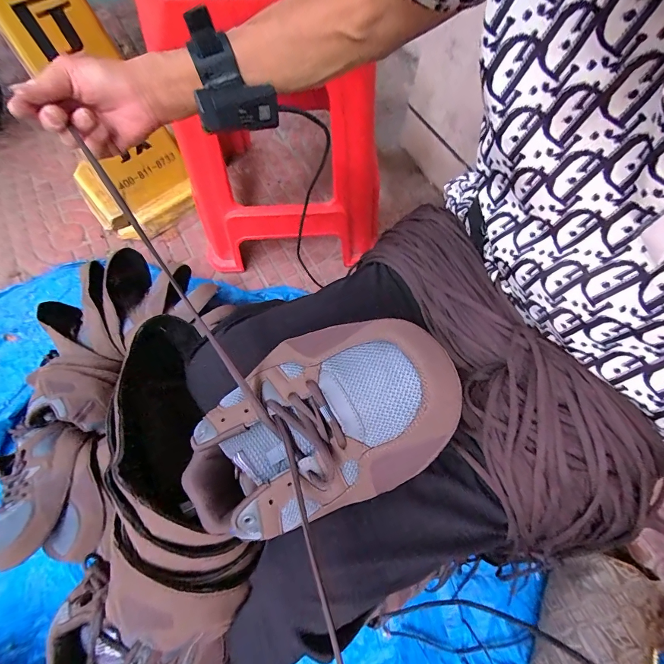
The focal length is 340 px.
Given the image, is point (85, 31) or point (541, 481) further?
point (85, 31)

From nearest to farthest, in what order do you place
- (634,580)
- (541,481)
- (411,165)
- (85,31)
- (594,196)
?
(594,196), (541,481), (634,580), (85,31), (411,165)

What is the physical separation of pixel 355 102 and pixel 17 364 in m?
0.826

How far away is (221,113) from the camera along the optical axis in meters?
0.286

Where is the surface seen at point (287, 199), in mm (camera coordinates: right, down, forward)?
(-128, -378, 963)

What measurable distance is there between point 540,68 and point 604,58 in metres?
0.030

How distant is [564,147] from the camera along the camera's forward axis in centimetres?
19.8

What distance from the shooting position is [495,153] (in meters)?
0.226

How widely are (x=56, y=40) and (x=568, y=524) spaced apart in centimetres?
96.2

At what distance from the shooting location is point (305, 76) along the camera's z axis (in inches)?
12.44

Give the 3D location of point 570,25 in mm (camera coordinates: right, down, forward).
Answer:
(119, -153, 168)

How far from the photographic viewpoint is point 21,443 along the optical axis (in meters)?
0.517

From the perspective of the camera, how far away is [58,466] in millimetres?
513

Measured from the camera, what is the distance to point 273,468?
0.241 m

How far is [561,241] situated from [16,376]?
3.073 ft

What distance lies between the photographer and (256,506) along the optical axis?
0.737 feet

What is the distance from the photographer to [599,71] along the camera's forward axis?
16.8 centimetres

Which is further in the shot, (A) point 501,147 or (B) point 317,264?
(B) point 317,264

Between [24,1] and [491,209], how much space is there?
709 mm

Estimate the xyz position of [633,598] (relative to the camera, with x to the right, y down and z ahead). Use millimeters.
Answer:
(426, 375, 475)

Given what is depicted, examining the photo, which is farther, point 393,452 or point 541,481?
point 541,481

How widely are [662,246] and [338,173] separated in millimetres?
524

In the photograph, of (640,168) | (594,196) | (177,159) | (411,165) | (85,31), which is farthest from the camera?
(411,165)
